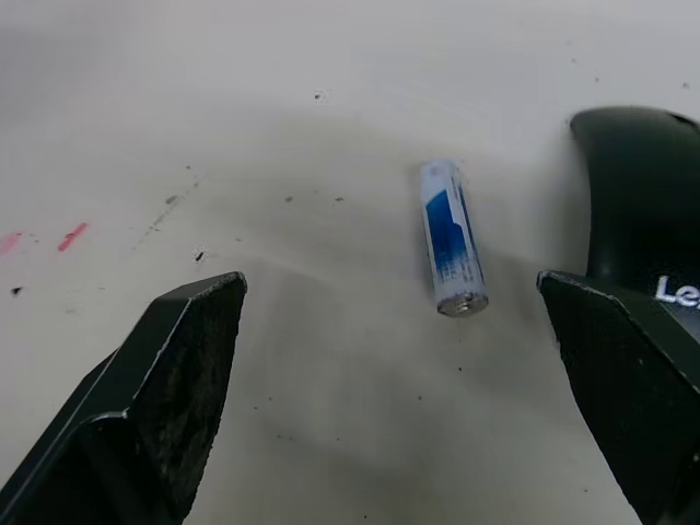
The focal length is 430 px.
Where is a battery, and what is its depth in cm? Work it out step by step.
Location: (457, 276)
Opposite edges: (428, 242), (471, 233)
Span in pixels = sqrt((471 - 428)**2 + (242 - 233)**2) = 44 px
Real span ~ 1.2 cm
Depth = focal length * real span / span in pixels = 430 * 1.2 / 44 = 11.7 cm
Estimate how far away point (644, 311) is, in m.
0.069
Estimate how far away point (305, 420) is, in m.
0.101
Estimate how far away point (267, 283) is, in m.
0.123
